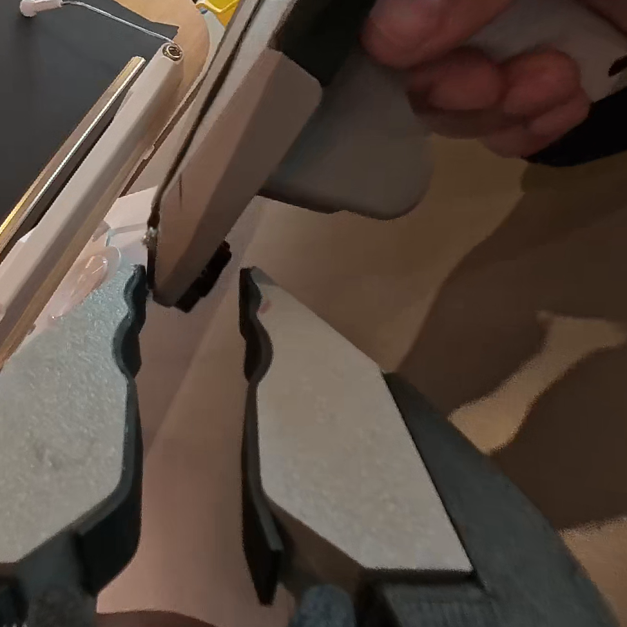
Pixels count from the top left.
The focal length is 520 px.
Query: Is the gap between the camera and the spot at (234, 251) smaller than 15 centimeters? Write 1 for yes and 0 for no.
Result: 0
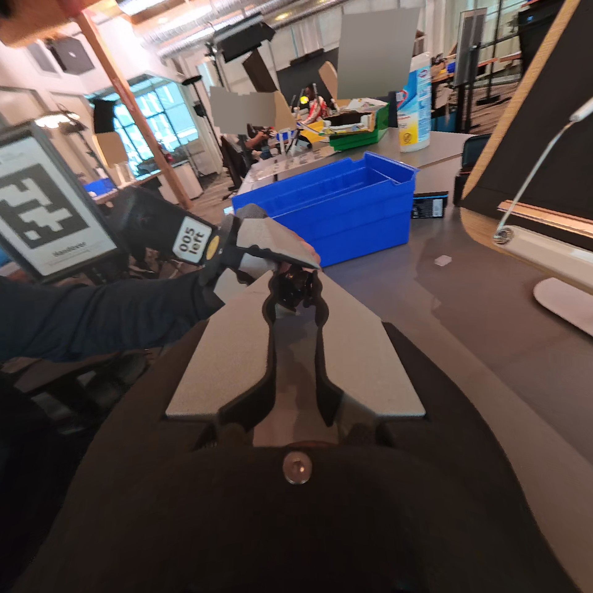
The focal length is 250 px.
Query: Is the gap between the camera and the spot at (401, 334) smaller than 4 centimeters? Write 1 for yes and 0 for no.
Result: 0
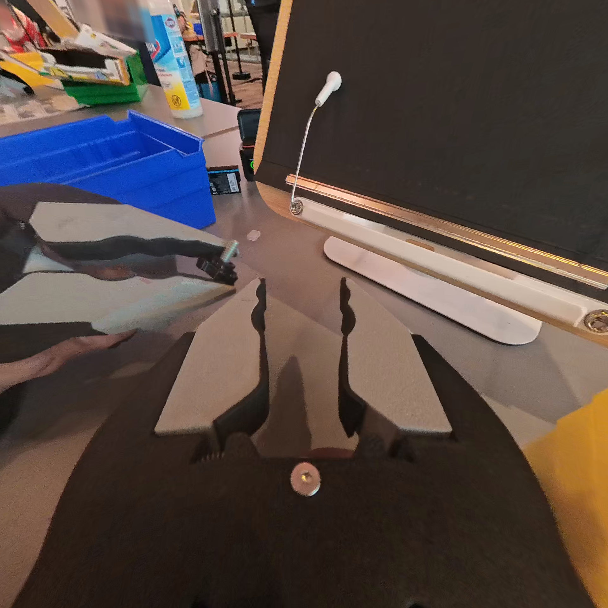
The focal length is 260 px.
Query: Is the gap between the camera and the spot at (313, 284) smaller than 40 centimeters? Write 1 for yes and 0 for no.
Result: 1
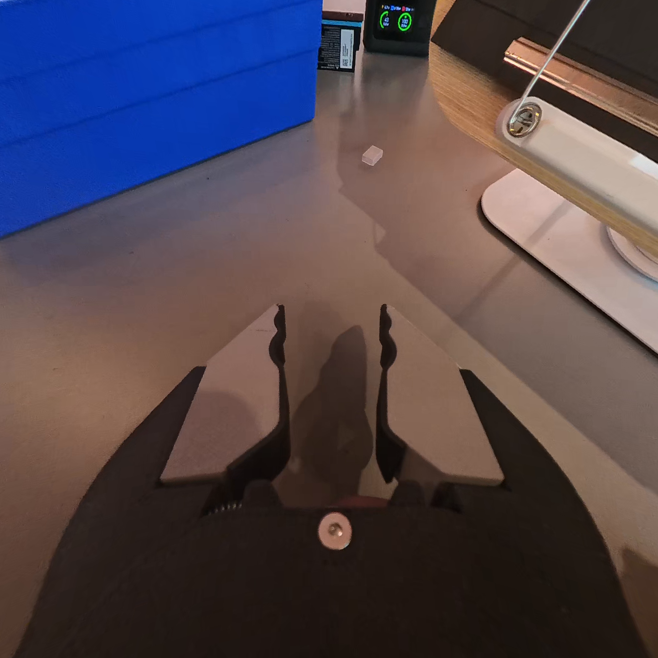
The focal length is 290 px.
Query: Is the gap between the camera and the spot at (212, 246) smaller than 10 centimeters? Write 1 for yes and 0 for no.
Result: 0
